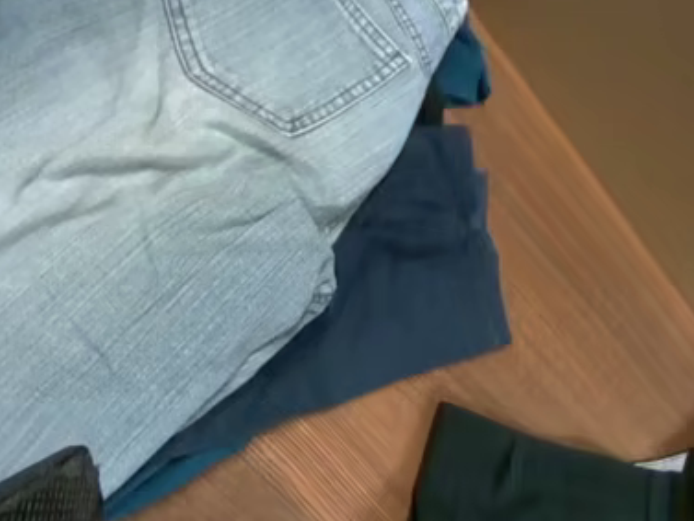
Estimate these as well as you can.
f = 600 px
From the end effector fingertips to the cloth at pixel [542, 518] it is 0.392 meters.
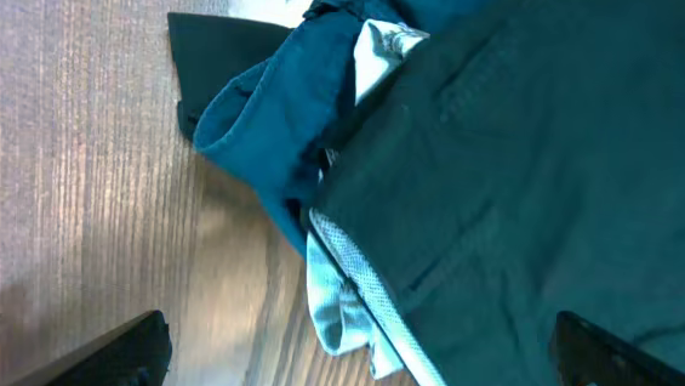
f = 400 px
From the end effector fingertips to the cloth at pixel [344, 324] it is 0.097 meters.
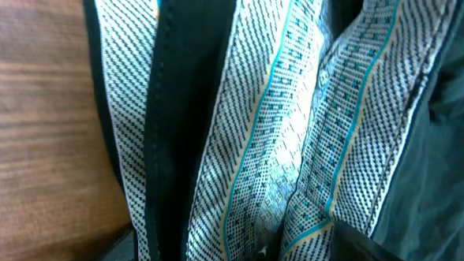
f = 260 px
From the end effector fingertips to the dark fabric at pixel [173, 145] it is 0.040 meters.
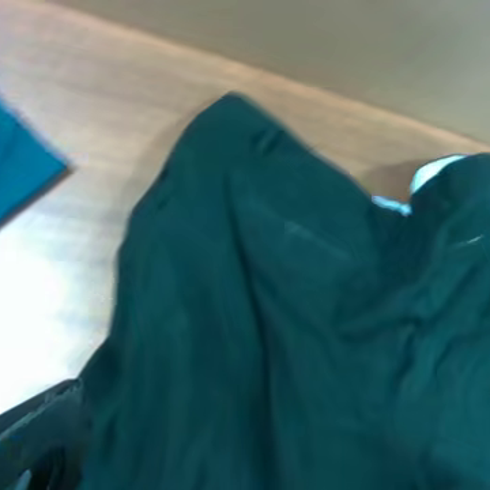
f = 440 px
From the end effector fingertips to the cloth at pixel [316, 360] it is 0.308 meters.
